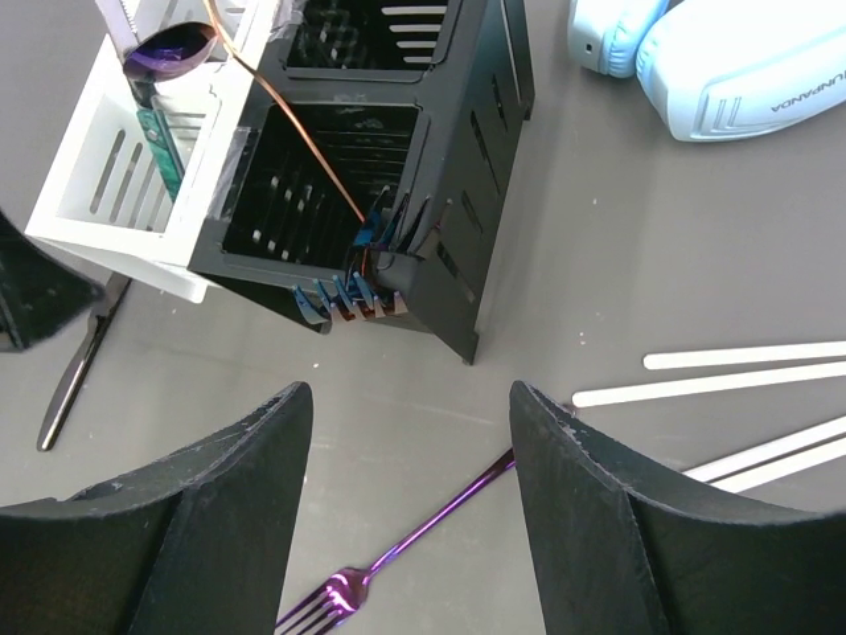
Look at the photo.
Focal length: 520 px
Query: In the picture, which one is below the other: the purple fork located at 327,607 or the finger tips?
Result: the purple fork located at 327,607
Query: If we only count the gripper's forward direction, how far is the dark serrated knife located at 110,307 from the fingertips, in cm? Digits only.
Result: 19
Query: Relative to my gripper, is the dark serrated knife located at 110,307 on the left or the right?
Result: left
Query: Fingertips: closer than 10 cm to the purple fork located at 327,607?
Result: no
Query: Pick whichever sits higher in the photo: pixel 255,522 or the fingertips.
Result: the fingertips
